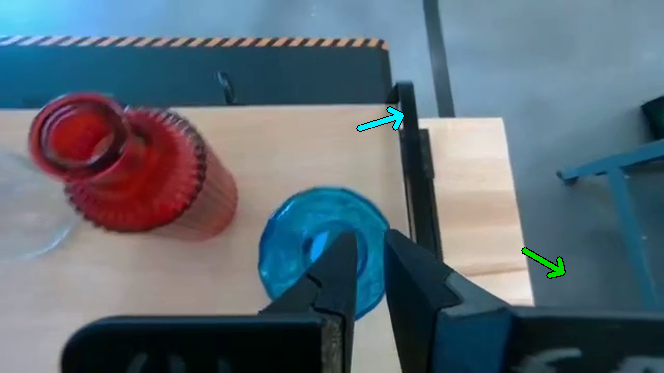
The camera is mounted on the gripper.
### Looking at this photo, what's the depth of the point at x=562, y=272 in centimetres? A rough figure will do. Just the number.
127

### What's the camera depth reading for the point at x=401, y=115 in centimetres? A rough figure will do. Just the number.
23

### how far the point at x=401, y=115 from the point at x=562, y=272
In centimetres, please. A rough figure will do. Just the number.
138

